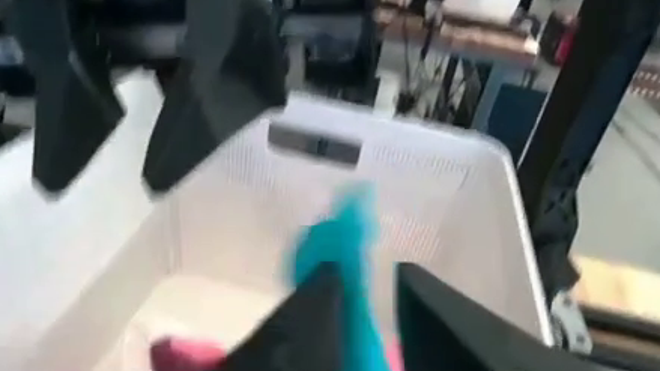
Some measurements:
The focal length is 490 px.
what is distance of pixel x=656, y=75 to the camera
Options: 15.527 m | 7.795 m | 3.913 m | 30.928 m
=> 3.913 m
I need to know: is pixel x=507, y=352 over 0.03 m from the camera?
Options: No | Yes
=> Yes
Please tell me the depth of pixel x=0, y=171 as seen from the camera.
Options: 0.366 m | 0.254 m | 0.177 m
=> 0.254 m
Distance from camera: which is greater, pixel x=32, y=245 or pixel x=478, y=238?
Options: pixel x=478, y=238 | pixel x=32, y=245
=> pixel x=478, y=238
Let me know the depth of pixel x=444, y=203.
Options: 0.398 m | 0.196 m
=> 0.398 m
